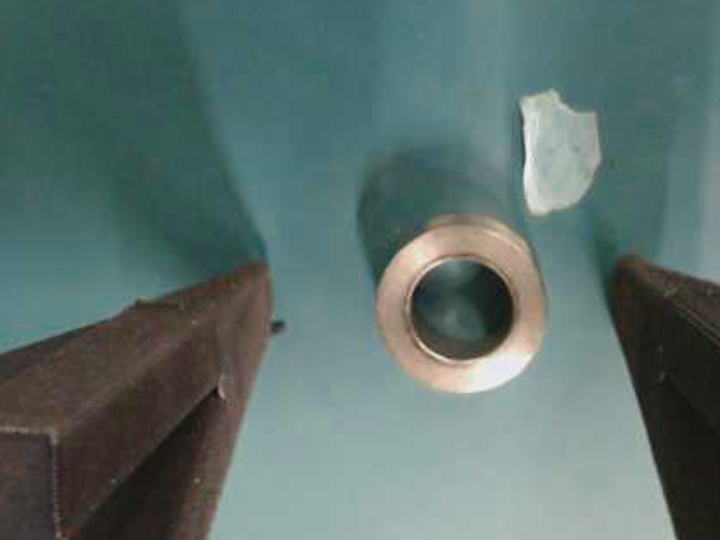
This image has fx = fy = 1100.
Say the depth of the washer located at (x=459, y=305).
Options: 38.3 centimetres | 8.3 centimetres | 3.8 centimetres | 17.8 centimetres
17.8 centimetres
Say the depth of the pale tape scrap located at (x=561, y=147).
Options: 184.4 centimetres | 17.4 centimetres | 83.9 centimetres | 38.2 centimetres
17.4 centimetres
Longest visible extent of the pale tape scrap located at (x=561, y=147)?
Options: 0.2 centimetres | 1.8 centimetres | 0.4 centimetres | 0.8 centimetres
1.8 centimetres
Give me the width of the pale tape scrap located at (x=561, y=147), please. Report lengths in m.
0.012 metres
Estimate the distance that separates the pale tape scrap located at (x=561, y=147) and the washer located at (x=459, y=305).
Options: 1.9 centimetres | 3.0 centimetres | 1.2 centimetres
3.0 centimetres
